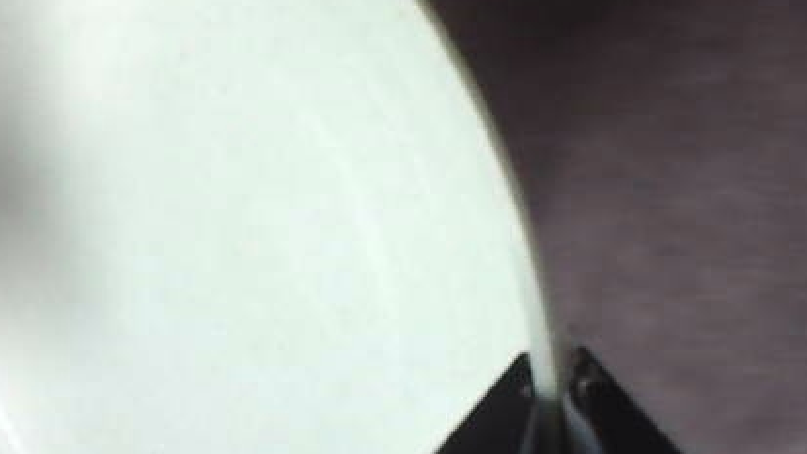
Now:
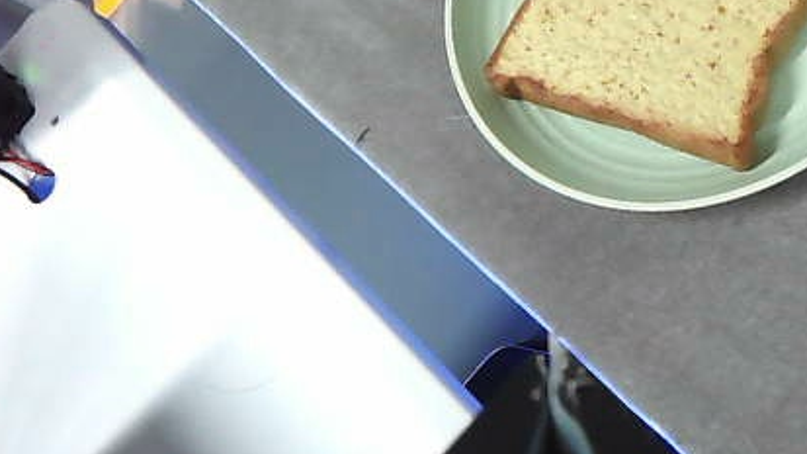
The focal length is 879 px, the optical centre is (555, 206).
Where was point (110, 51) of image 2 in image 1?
out of view
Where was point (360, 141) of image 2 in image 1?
hidden
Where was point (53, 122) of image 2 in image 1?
out of view
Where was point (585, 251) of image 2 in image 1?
out of view
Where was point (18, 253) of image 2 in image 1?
out of view
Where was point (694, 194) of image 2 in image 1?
out of view
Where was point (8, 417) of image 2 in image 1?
out of view
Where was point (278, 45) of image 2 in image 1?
out of view
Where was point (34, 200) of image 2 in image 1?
out of view
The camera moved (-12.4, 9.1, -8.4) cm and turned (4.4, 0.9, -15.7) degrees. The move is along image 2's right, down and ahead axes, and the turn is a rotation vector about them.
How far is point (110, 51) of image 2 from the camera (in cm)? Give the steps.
Match in image 1: out of view, so can't triangulate
Estimated depth ≈ 48.3 cm
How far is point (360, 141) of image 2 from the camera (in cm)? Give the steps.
Match in image 1: hidden, so can't triangulate
Estimated depth ≈ 41.2 cm
